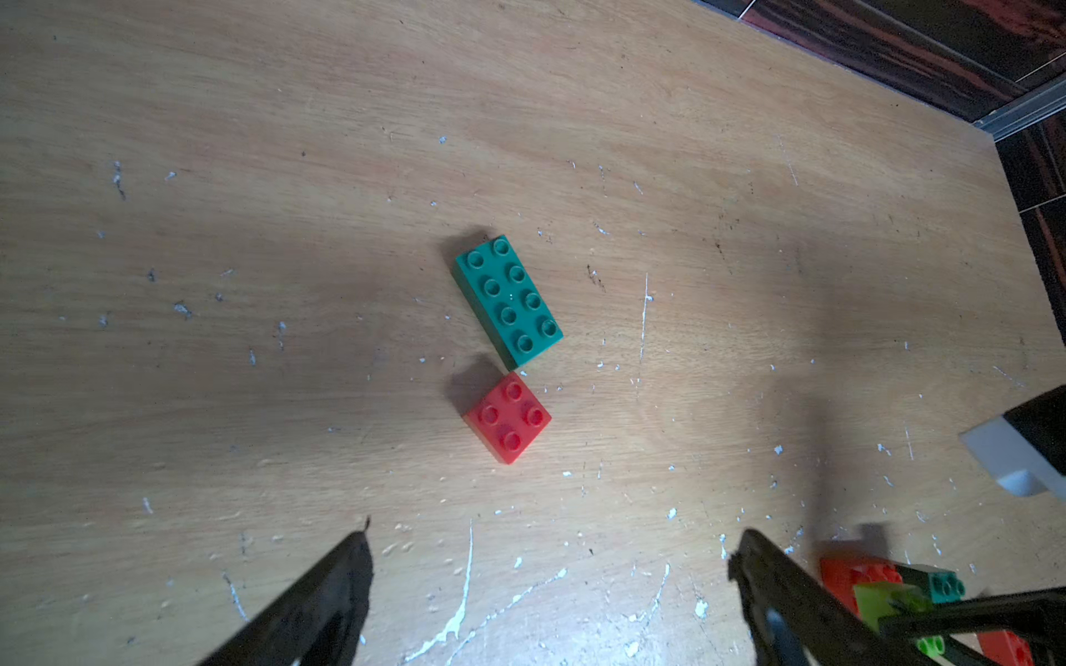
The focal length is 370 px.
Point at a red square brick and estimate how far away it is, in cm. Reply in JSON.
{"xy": [508, 415], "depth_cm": 19.0}
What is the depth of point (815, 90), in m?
0.410
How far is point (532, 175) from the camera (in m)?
0.248
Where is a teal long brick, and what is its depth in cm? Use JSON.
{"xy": [508, 301], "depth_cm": 20.4}
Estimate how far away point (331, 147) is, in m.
0.204
